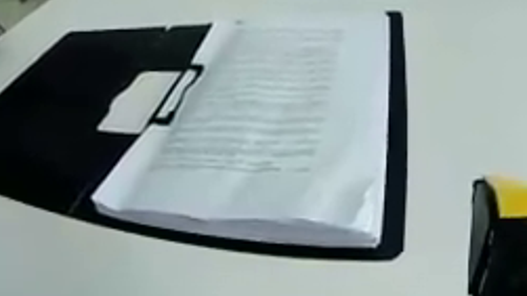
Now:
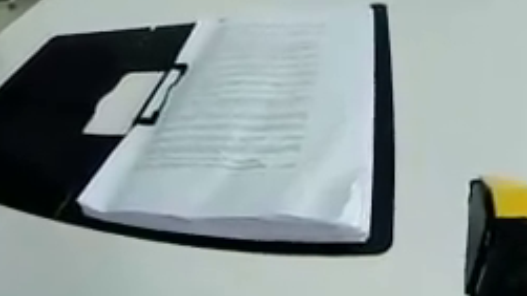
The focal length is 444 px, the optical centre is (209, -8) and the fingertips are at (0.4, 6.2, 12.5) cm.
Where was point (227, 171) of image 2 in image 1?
[243, 173]
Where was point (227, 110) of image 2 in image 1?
[243, 112]
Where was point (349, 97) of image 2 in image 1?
[364, 104]
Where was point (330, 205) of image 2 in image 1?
[345, 210]
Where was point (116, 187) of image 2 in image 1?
[131, 186]
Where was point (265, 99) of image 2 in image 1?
[281, 103]
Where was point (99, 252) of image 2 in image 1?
[112, 251]
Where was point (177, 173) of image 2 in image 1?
[193, 173]
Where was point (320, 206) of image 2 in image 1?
[334, 211]
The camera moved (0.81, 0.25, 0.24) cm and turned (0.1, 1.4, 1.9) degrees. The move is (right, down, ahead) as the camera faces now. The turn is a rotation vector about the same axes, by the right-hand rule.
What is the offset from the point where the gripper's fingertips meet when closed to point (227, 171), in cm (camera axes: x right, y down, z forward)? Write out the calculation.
In image 1: (243, 173)
Lens distortion: too large to triangulate
Estimated depth ≈ 30.7 cm
Right of the camera ≈ 1.4 cm
Down from the camera ≈ 13.1 cm
Offset = (right, down, depth) - fingertips = (1.4, 13.1, 30.7) - (0.4, 6.2, 12.5) = (1.0, 6.9, 18.2) cm
Is that point where the fingertips would close? no
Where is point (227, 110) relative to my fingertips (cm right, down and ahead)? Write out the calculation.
In image 1: (243, 112)
Lens distortion: small
Without the rotation = (243, 112) rotated by (-0.1, -1.4, -1.9) degrees = (236, 112)
Disparity in x = 236 - 227 = 9 px, too small to triangulate
Estimated depth ≈ 37.6 cm
Right of the camera ≈ 1.6 cm
Down from the camera ≈ 10.3 cm
Offset = (right, down, depth) - fingertips = (1.6, 10.3, 37.6) - (0.4, 6.2, 12.5) = (1.2, 4.1, 25.1) cm
Is that point where the fingertips would close? no
